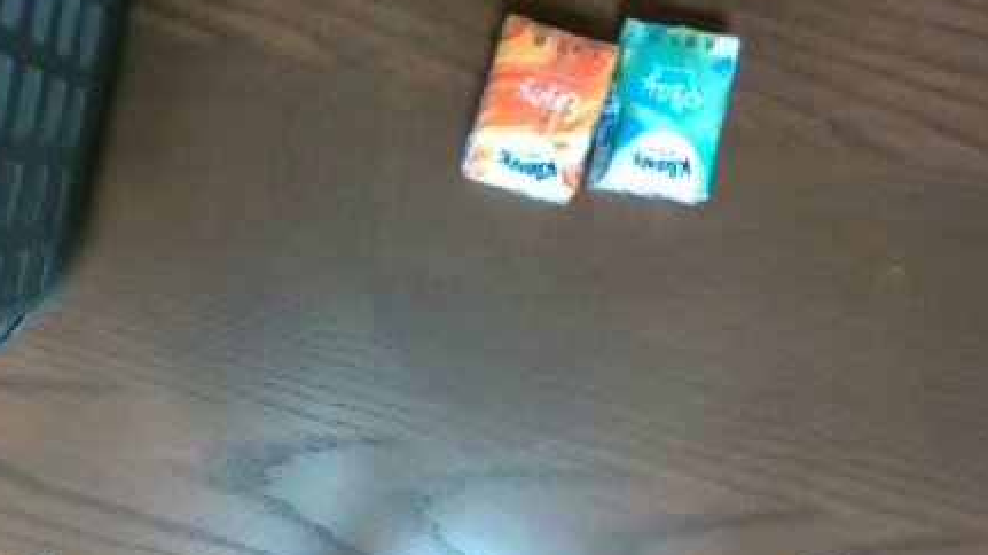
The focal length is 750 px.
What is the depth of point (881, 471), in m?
0.376
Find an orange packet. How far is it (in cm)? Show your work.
Pixel: (544, 95)
Edge pixels: (515, 191), (563, 33)
Span in pixels = sqrt((563 - 515)^2 + (191 - 33)^2) = 165 px
Actual span: about 7.2 cm
Depth = focal length * actual span / span in pixels = 750 * 7.2 / 165 = 32.7 cm
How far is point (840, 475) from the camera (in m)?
0.378
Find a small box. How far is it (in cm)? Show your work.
Pixel: (656, 143)
Edge pixels: (646, 195), (680, 28)
Span in pixels = sqrt((680 - 646)^2 + (195 - 28)^2) = 170 px
Actual span: about 7.3 cm
Depth = focal length * actual span / span in pixels = 750 * 7.3 / 170 = 32.2 cm
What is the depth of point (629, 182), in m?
0.335
